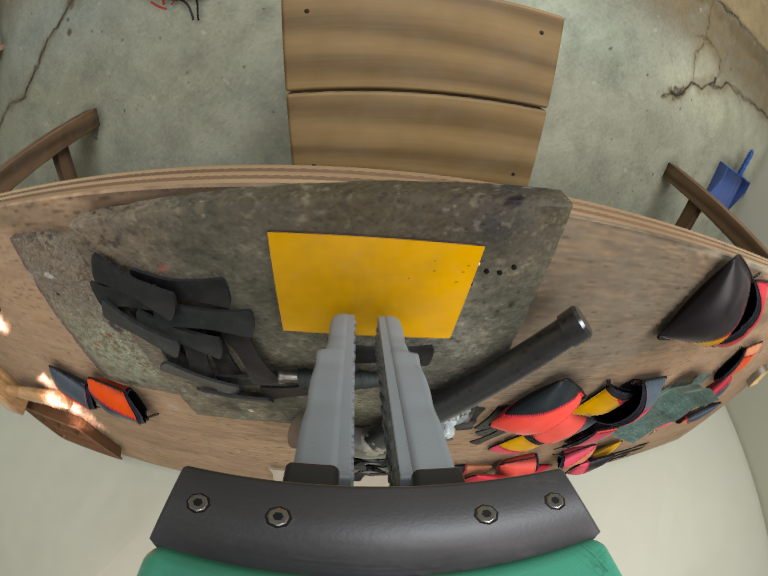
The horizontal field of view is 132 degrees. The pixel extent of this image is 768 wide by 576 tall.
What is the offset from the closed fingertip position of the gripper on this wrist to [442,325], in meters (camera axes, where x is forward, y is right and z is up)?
(0.023, 0.043, 0.000)

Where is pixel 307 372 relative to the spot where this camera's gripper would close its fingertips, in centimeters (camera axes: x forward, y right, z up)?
(4.8, -4.2, -3.5)

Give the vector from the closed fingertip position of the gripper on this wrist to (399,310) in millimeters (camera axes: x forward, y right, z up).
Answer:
(13, 18, 9)

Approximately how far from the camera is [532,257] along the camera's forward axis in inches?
6.23

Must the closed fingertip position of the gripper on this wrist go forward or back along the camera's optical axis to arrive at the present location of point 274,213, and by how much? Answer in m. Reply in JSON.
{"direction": "back", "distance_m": 0.029}

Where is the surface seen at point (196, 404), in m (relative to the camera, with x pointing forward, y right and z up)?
(0.273, -0.181, -0.112)

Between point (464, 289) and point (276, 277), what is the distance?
96 millimetres

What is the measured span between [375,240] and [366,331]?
65 millimetres

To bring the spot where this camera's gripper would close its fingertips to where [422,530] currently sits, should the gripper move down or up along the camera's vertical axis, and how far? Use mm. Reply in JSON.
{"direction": "down", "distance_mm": 20}

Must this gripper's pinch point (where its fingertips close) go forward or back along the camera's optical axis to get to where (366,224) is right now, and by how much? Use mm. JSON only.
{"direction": "back", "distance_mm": 23}

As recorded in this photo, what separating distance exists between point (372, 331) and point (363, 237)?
0.218 ft

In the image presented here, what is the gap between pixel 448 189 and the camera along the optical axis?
14.0cm

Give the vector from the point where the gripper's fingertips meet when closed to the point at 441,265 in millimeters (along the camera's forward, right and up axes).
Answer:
(-8, 37, 32)

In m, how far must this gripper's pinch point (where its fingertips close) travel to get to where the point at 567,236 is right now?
0.131

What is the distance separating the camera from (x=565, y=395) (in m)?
0.288

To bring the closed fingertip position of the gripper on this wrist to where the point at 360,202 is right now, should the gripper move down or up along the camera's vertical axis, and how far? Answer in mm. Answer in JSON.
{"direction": "up", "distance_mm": 57}

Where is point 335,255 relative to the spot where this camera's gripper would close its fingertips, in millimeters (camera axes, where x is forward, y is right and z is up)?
(-14, -13, 36)

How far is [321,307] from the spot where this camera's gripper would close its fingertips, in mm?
28

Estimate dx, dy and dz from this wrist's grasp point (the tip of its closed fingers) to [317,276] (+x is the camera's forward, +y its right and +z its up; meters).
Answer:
(-0.006, -0.023, 0.027)

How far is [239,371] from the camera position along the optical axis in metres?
0.223
